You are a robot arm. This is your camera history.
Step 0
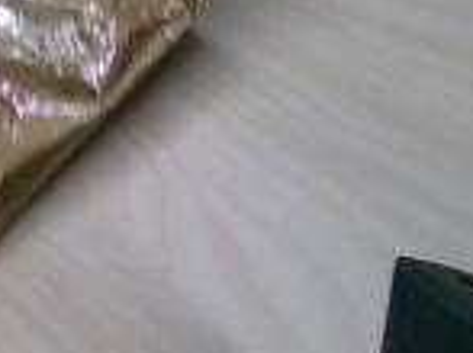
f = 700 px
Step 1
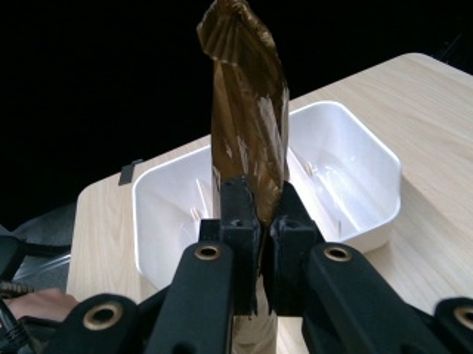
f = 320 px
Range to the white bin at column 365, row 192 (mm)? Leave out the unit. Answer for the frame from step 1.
345
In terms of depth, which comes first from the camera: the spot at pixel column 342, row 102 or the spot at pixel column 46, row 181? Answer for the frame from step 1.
spot at pixel column 342, row 102
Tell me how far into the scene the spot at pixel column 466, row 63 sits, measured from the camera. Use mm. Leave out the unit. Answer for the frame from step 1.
1214
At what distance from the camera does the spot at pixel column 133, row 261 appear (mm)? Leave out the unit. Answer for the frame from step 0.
195
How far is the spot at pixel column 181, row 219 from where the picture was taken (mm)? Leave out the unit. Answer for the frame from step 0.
201
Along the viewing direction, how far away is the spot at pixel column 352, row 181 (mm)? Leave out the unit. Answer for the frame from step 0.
203
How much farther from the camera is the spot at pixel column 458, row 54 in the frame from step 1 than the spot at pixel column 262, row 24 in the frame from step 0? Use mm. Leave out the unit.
964
